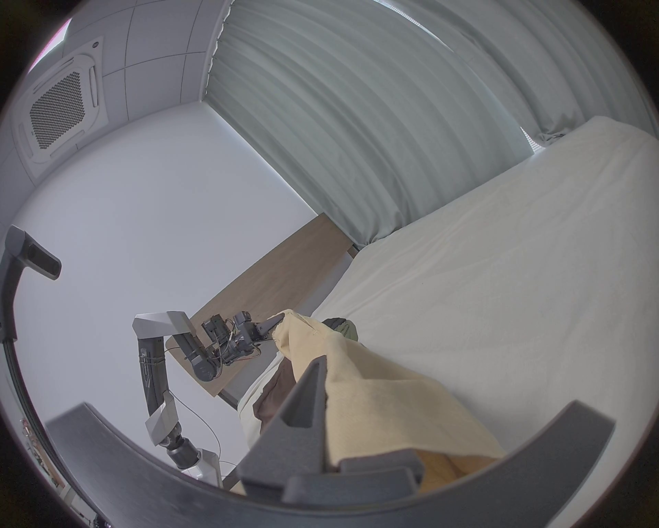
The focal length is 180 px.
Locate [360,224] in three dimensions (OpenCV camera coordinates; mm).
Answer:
(254, -329, 1437)

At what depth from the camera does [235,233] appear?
1.17 m

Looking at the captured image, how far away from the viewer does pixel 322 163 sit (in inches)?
49.79

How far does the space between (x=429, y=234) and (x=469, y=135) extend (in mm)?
605

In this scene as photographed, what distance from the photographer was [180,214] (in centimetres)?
99.5

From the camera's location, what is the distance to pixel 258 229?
4.163ft

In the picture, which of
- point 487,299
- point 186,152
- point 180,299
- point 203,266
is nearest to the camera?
point 487,299

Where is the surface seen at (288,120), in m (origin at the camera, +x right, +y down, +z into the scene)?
(-0.321, -1.122, 1.133)

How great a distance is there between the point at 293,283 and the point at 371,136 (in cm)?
108.9

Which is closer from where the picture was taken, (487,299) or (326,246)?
(487,299)

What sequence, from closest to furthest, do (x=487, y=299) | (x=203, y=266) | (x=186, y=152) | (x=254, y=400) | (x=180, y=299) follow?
(x=487, y=299), (x=254, y=400), (x=180, y=299), (x=203, y=266), (x=186, y=152)

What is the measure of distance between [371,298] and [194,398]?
1.07 m

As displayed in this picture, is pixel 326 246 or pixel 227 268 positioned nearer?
pixel 227 268

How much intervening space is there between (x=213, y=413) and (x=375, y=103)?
1.97 m

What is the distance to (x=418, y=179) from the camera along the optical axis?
0.98m

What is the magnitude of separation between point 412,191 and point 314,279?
902mm

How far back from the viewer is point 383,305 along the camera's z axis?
2.035 feet

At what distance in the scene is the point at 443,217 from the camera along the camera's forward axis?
2.707 ft

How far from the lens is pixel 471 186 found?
815 mm

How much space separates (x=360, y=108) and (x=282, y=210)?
954 millimetres

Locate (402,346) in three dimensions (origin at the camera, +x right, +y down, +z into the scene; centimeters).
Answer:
(18.3, 20.4, 40.4)

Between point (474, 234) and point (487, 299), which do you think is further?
point (474, 234)

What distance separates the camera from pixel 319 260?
1353 millimetres
